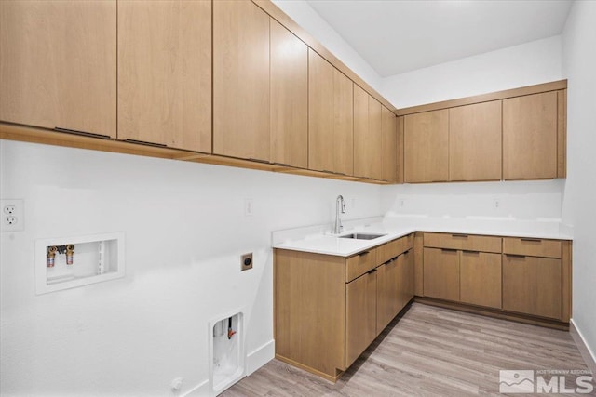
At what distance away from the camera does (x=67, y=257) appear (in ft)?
3.93

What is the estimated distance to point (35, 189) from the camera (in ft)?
3.62

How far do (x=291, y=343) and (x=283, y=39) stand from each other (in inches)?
82.1

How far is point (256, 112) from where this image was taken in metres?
1.64

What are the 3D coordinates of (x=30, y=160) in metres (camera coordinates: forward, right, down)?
(1.09, -0.99, -0.14)

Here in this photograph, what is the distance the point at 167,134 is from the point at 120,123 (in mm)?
181

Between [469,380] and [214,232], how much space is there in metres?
1.94

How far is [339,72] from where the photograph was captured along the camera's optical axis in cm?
242

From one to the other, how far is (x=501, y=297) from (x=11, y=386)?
12.1 ft

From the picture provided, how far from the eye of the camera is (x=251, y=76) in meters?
1.61

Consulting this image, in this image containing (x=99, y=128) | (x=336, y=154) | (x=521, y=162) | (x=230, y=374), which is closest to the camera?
(x=99, y=128)

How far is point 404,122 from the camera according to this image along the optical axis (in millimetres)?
3770

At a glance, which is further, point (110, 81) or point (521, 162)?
point (521, 162)

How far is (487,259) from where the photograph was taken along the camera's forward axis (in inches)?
121

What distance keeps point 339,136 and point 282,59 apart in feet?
2.67

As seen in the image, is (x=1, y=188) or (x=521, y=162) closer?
(x=1, y=188)

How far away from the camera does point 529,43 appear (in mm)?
3301

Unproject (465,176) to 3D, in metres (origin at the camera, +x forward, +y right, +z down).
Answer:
(3.39, 1.93, -0.26)

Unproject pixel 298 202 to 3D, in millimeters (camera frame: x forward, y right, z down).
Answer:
(2545, 4, 32)

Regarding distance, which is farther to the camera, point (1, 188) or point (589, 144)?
point (589, 144)

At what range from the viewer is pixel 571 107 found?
108 inches

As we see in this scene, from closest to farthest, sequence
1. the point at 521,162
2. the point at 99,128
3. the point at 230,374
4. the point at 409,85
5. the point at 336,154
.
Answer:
the point at 99,128
the point at 230,374
the point at 336,154
the point at 521,162
the point at 409,85

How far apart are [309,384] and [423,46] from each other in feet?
11.7
